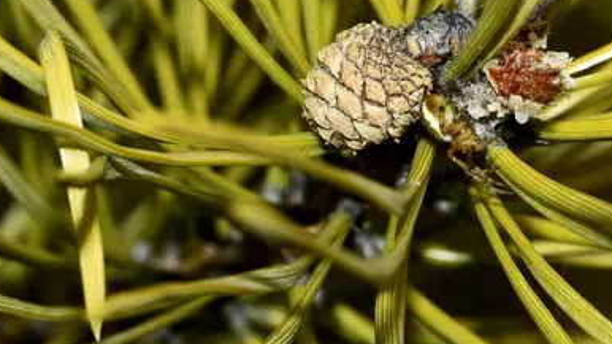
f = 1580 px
- Say the depth of the yellow-green pine needle seen at (76, 195).
- 0.122 m
- Does the spot at pixel (172, 225) lie farther from the camera than the pine cone seen at (365, 87)? Write 1 for yes and 0 for no.
- 1
- I want to know how far the spot at pixel (370, 160) is from the camera.
- 0.146 m
- In this picture, how far from the camera is the spot at pixel (189, 22)?
- 0.158 m
